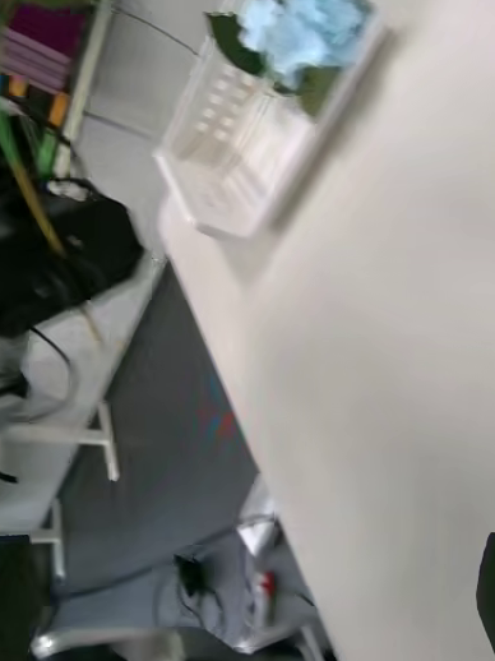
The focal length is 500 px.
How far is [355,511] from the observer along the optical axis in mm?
517

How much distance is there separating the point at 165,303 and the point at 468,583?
8.563 feet

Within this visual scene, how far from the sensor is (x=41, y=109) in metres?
1.85

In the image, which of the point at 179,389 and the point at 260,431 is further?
the point at 179,389

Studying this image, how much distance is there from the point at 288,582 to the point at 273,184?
55.67 inches

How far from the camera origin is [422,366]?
47.6 cm

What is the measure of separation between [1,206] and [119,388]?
3.10 m

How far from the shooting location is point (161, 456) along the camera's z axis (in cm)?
264.6

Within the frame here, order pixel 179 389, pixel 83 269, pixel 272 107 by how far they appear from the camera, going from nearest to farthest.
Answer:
pixel 83 269 → pixel 272 107 → pixel 179 389

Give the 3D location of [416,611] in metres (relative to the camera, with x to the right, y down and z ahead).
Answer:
(0.146, 0.243, 0.444)

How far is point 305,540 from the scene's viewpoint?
22.47 inches

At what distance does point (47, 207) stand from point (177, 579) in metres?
2.29

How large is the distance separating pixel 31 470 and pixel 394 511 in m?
3.73

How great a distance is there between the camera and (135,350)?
3.17 metres

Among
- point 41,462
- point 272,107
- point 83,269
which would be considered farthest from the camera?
point 41,462

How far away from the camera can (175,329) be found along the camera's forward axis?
2741 millimetres

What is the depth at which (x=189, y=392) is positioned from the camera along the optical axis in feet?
8.20

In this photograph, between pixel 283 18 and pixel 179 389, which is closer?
pixel 283 18

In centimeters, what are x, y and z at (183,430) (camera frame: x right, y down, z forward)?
(-31.5, 48.8, 248.8)

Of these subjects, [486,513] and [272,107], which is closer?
[486,513]

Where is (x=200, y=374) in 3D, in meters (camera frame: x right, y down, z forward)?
(-0.223, 0.209, 2.429)

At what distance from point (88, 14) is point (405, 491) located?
2081mm

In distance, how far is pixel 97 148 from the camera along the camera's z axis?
2312 mm
